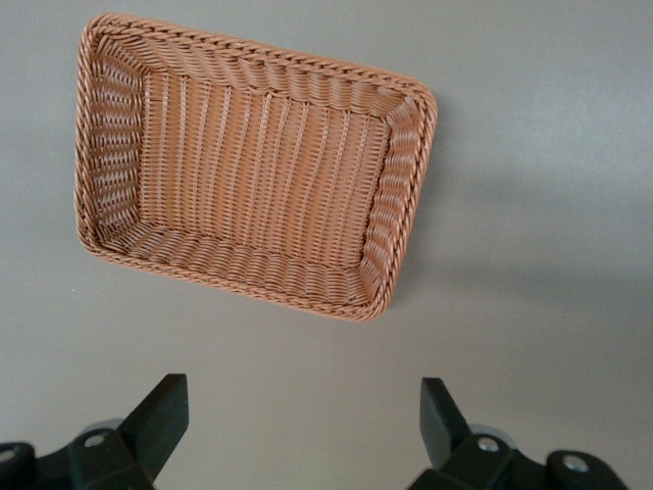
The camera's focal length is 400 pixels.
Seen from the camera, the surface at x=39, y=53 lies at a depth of 439mm.
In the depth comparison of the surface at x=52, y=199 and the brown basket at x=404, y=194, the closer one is the brown basket at x=404, y=194.
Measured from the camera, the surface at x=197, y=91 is 427mm away.
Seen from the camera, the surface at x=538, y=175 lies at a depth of 426mm.
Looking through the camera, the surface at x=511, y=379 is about 493mm away.
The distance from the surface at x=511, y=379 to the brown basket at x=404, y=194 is 290mm.
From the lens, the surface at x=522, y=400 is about 500mm away.
